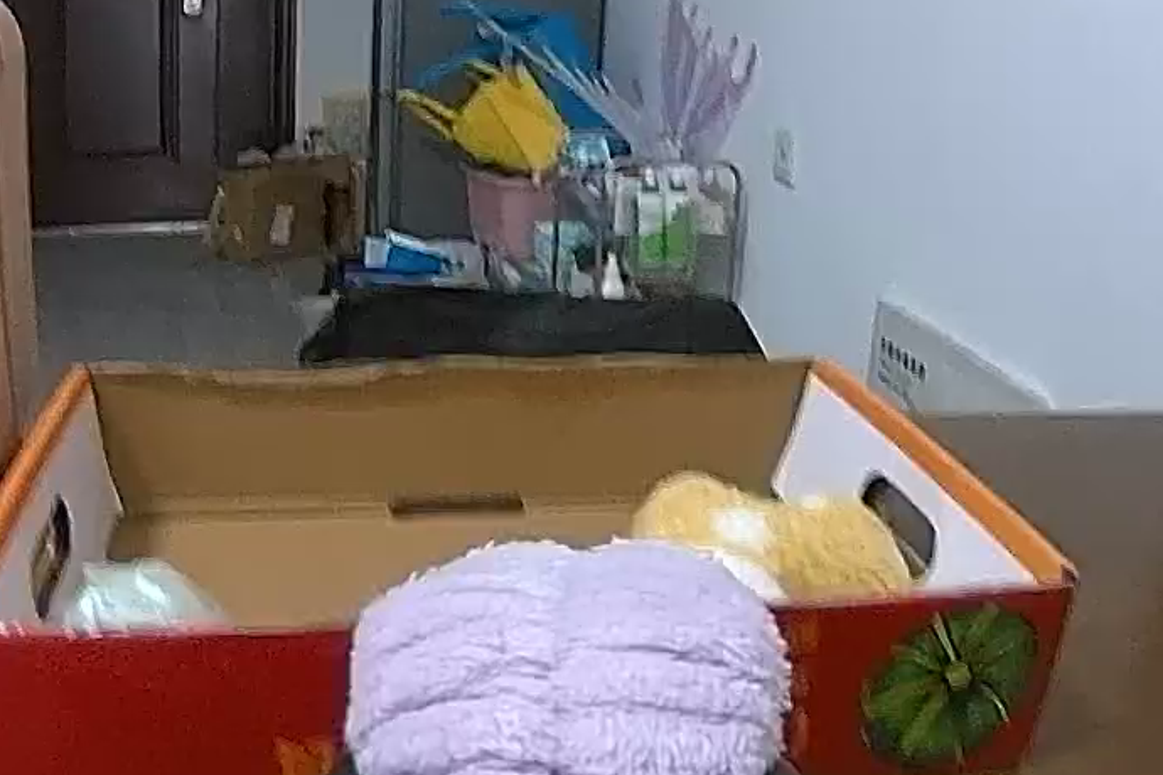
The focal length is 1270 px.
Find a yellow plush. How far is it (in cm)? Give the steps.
Location: (794, 550)
Endpoints: (634, 521), (908, 563)
Apparent span = √((908 - 634)² + (563 - 521)²) = 277 px
True span ≈ 9.9 cm
Depth = focal length × true span / apparent span = 1270 × 9.9 / 277 = 45.4 cm
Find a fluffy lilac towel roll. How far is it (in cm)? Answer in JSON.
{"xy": [560, 725], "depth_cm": 13.5}
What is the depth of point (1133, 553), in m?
0.55
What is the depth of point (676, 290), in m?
2.08
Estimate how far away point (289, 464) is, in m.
0.53
